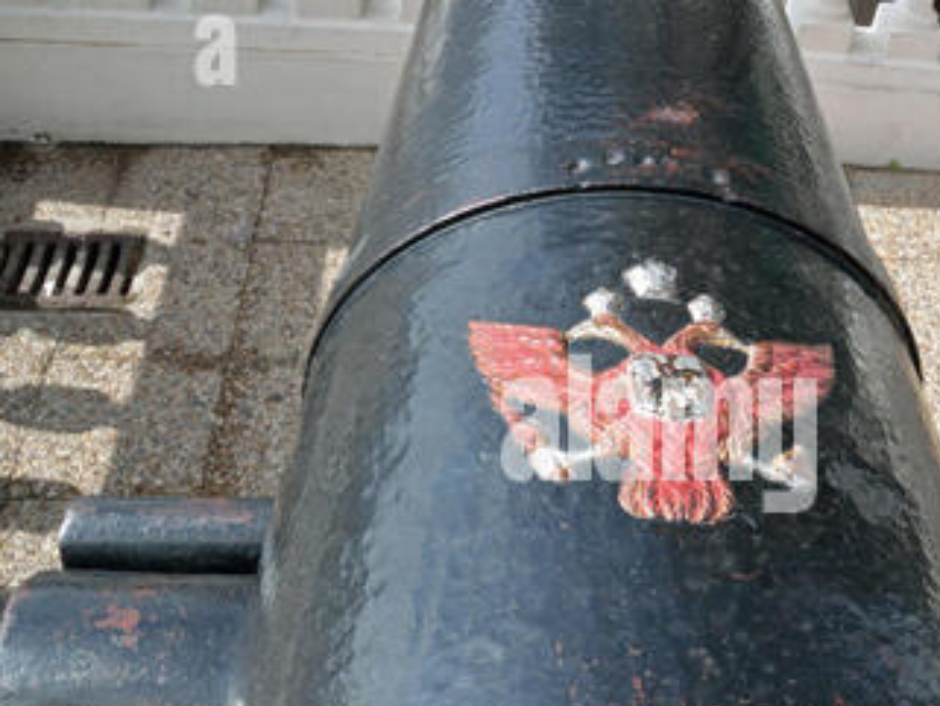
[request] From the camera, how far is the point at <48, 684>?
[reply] 4.6ft
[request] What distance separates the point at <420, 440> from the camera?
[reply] 4.1ft
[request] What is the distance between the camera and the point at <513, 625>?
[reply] 3.7ft
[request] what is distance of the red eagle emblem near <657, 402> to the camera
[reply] 4.2ft
